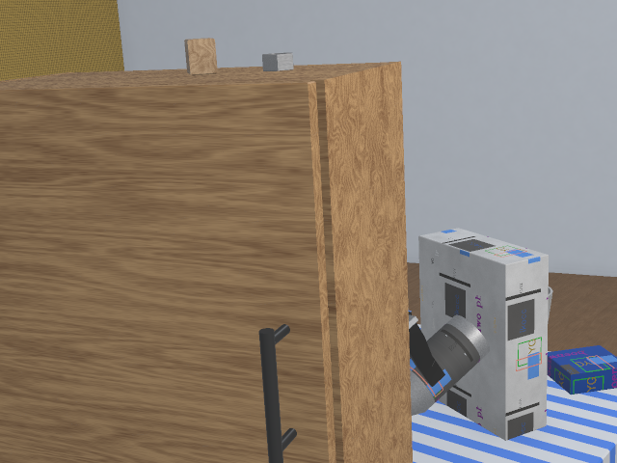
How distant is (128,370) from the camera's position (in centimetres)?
69.2

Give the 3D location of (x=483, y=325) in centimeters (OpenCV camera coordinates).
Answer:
(20.0, 10.8, 97.1)

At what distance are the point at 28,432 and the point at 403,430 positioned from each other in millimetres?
341

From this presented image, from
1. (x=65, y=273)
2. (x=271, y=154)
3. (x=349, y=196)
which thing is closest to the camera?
(x=271, y=154)

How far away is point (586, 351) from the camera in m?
1.133

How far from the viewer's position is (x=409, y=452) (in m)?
0.816

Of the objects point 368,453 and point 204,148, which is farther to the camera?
point 368,453

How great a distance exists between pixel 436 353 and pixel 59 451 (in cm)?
39.2

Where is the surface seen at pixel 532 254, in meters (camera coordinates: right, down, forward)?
(0.252, 0.025, 0.952)

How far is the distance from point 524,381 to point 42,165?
588 millimetres

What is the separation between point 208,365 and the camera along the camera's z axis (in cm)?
65.9

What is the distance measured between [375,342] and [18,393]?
0.318 metres

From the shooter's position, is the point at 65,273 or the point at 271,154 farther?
the point at 65,273

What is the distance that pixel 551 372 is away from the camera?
1120 mm

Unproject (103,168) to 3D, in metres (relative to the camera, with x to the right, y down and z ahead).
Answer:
(-0.157, -0.049, 0.652)

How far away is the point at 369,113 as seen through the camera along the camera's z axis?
66.6cm

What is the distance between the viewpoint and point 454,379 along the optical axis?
902 millimetres

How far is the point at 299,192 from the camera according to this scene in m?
0.591

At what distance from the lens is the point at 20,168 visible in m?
0.684

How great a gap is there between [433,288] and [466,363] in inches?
6.33

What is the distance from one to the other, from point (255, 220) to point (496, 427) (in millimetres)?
508

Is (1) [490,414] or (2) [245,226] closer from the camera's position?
(2) [245,226]

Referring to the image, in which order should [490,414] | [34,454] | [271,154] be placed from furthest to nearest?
[490,414], [34,454], [271,154]
